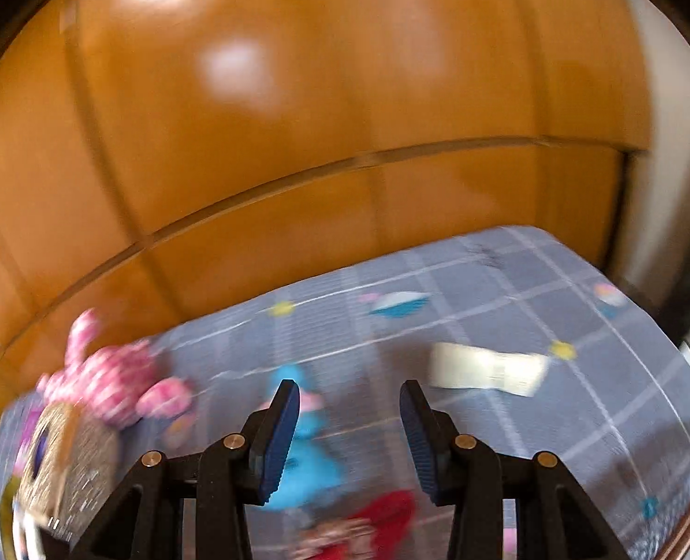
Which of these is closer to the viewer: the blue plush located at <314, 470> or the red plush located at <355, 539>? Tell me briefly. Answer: That would be the red plush.
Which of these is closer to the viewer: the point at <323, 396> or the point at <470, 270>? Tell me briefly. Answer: That would be the point at <323, 396>.
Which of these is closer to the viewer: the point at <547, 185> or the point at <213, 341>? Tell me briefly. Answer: That would be the point at <213, 341>.
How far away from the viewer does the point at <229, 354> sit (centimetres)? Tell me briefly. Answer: 36.1cm.
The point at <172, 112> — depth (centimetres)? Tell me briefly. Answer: Close to 30.1cm.
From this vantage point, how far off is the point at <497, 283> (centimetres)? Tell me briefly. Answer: The depth is 36.2cm.
